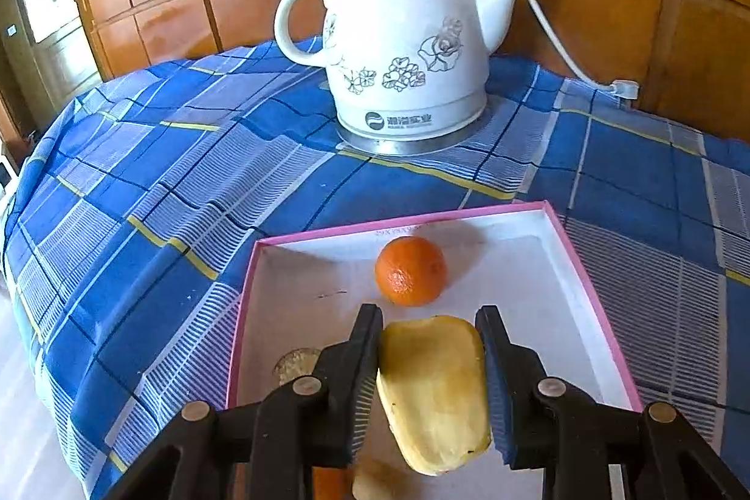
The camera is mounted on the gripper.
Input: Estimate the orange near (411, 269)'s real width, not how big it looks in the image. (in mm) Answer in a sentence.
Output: Edge to edge, the orange near (411, 269) spans 39mm.
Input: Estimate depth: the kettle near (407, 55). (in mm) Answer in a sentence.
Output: The kettle near (407, 55) is at a depth of 262mm.
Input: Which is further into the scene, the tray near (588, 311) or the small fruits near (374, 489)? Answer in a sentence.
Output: Ranking the tray near (588, 311) and the small fruits near (374, 489) by depth, the farther comes out as the tray.
